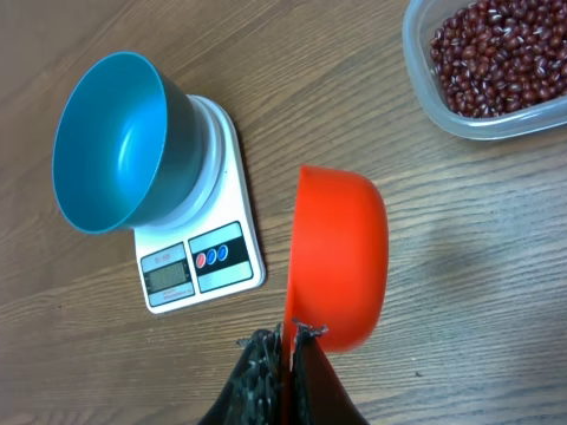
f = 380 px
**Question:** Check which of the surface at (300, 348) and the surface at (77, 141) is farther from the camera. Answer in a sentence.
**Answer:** Between the surface at (300, 348) and the surface at (77, 141), the one lying at greater depth is the surface at (77, 141).

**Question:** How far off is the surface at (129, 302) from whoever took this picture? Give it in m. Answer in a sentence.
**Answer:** The camera sees the surface at (129, 302) at a depth of 0.454 metres.

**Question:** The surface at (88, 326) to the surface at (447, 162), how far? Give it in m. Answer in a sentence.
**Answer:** Going straight from the surface at (88, 326) to the surface at (447, 162) covers 0.459 metres.

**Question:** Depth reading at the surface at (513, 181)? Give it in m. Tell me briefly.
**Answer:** The depth at the surface at (513, 181) is 0.261 metres.

